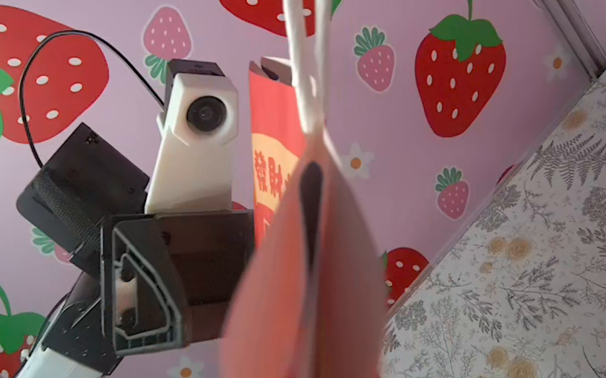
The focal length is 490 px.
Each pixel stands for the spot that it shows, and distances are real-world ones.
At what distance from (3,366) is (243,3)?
62.9 cm

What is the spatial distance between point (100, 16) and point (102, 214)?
0.414 metres

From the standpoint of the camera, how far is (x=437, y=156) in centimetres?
83.7

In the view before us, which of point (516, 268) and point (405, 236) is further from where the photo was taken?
point (405, 236)

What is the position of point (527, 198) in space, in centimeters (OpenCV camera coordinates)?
(35.6, 1.3, 76.2)

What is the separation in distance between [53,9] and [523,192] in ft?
2.393

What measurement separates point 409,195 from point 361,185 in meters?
0.094

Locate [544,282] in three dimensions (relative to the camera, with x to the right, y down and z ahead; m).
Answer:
(0.326, 0.117, 0.648)

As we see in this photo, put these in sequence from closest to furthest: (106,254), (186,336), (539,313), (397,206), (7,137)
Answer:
(186,336) < (106,254) < (539,313) < (7,137) < (397,206)

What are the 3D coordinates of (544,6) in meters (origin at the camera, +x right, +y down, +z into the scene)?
(0.402, -0.284, 0.800)

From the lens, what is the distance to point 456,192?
2.846ft

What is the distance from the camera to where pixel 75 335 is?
38.3 centimetres

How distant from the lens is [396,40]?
0.764 meters

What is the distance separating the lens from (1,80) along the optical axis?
2.134 feet

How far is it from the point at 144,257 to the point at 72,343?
0.190 meters

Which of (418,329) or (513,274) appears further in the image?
(418,329)

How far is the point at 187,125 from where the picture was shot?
26.0cm

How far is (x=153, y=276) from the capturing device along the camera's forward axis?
0.810 feet

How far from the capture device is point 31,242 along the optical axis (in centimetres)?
71.5

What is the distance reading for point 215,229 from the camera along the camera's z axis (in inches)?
10.96

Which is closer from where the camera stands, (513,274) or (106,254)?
(106,254)

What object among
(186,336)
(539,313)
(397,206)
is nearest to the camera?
(186,336)

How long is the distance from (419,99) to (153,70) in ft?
1.373
